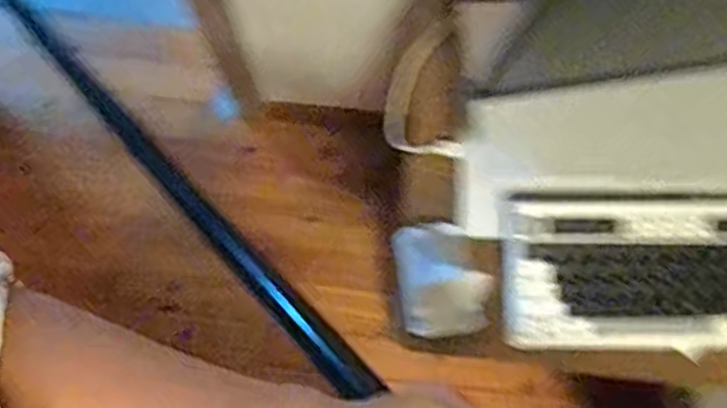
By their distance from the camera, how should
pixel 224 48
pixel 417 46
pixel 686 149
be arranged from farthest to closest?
pixel 224 48, pixel 417 46, pixel 686 149

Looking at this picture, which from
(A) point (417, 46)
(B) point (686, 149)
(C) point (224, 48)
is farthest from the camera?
(C) point (224, 48)

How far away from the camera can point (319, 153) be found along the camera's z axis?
1.513m

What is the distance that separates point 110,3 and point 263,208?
0.553 m

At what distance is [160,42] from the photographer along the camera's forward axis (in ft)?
5.123

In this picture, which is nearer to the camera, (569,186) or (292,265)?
(569,186)

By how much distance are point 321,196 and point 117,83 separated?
1.777 ft

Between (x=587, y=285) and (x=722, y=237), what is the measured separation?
0.462ft

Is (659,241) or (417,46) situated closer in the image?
(659,241)

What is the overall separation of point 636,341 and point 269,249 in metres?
1.002

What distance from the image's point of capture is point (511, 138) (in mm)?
714

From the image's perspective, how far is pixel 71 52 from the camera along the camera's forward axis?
5.152ft

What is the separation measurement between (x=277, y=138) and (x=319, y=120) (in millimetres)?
101

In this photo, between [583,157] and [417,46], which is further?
[417,46]

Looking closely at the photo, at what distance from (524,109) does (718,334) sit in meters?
0.295

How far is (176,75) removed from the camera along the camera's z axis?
1580 millimetres

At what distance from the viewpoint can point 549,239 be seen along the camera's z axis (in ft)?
2.269

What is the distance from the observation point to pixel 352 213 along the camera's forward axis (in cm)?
152.5

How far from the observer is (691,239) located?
686mm

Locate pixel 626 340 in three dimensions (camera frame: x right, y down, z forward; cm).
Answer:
(26.6, 13.7, 71.2)

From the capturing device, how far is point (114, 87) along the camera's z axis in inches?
63.34

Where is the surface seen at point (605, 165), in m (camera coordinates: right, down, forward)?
(0.238, -0.038, 0.695)

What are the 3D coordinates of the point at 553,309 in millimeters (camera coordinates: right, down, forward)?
(186, 103, 689)
